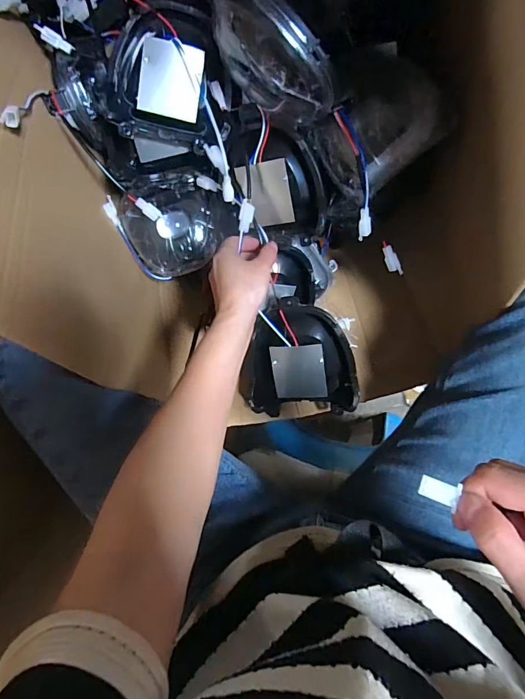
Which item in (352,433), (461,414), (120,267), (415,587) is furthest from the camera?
(352,433)

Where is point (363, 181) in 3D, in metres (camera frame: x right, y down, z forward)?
(0.108, -0.179, 0.417)

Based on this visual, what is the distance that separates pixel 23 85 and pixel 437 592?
0.59 m

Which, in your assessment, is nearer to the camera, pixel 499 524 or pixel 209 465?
pixel 499 524

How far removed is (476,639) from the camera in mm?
288

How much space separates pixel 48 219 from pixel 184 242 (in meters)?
0.17

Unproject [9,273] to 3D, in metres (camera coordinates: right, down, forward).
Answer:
(-0.191, -0.058, 0.304)

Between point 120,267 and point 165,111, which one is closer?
point 165,111

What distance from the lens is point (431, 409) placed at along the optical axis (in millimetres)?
404

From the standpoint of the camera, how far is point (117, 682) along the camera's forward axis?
0.19 m

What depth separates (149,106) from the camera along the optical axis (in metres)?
0.42

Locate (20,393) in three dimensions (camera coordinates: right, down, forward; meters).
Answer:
(-0.213, 0.038, 0.360)

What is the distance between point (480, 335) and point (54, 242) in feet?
1.34

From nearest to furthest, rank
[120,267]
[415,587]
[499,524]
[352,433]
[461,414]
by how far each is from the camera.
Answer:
[499,524] → [415,587] → [461,414] → [120,267] → [352,433]

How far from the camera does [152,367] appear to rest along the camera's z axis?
462mm

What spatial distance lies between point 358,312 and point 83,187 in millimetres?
387

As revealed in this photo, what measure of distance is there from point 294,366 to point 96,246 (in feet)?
0.87

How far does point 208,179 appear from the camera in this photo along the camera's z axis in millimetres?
480

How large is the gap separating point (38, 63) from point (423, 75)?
1.399 ft

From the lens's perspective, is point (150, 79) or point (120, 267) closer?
point (150, 79)

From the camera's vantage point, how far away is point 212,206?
0.51 meters

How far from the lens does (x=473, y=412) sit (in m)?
0.37

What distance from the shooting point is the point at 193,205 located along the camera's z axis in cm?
51.7
